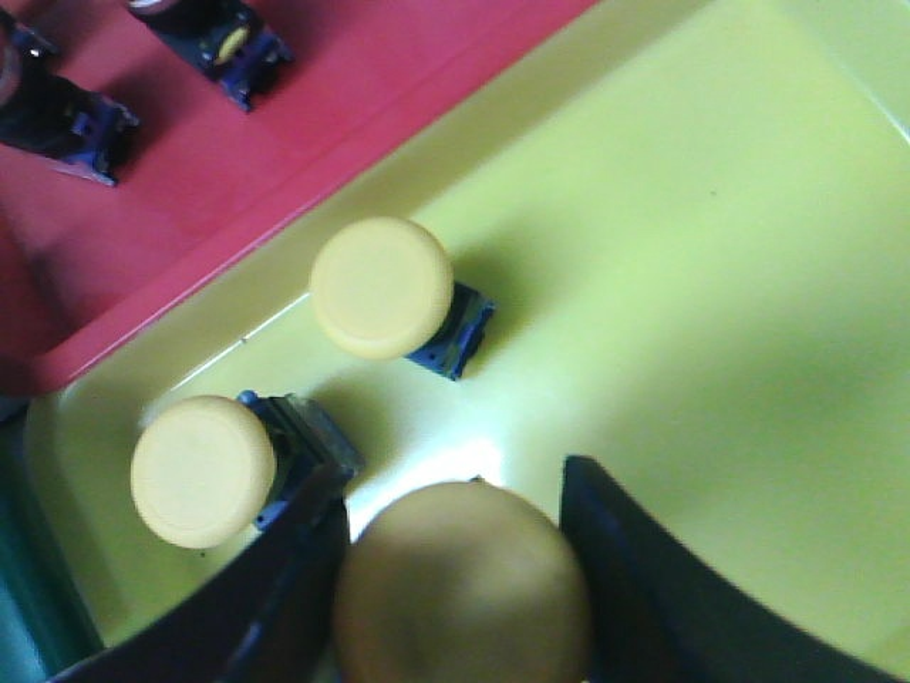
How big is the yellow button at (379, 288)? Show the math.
True span ≈ 3.7 cm
Opposite edges: (310, 288), (452, 288)
Apparent span = 452 - 310 = 142 px
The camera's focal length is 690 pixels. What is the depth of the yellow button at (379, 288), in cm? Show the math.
Distance from the camera = focal length · true span / apparent span = 690 · 3.7 / 142 = 18.0 cm
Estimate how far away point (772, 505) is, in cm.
21.9
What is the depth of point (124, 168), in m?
0.286
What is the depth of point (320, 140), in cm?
27.2
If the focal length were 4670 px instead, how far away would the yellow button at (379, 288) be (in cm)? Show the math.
Distance from the camera = focal length · true span / apparent span = 4670 · 3.7 / 142 = 121.7 cm
